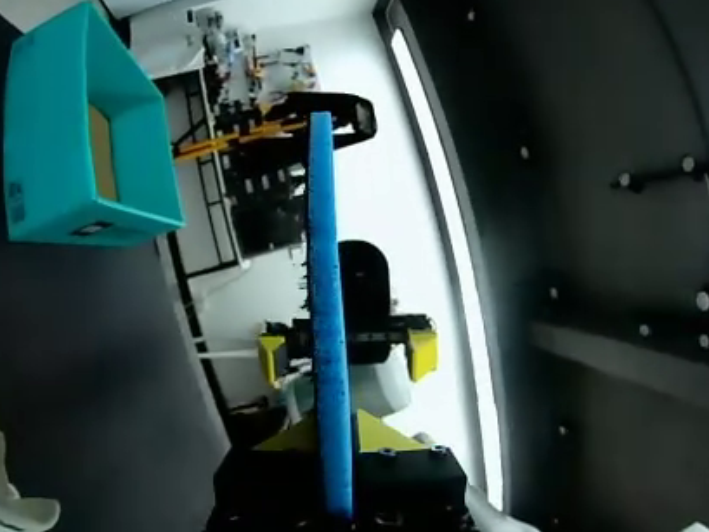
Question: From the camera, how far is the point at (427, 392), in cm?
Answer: 337.2 centimeters

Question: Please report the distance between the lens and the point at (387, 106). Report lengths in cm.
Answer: 329.3 centimeters

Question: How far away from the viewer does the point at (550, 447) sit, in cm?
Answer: 329.1 centimeters

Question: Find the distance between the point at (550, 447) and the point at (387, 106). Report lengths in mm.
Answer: 4004 millimeters

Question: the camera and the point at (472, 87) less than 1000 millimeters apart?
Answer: no

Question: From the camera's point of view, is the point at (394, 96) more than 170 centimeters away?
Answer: yes

